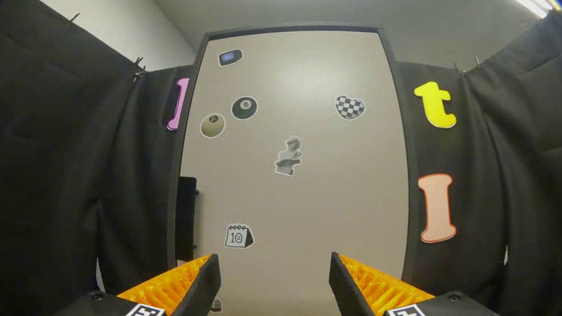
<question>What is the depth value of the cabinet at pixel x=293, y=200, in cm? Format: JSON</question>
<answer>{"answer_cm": 30}</answer>
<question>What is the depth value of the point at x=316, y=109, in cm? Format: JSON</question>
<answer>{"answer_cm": 34}</answer>
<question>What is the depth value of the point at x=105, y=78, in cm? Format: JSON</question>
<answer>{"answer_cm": 102}</answer>
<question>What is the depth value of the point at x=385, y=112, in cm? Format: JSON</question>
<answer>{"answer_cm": 32}</answer>
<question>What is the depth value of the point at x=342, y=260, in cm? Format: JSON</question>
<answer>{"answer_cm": 13}</answer>
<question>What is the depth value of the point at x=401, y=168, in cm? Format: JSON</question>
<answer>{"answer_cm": 29}</answer>
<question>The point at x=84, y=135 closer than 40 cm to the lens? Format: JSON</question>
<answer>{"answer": false}</answer>
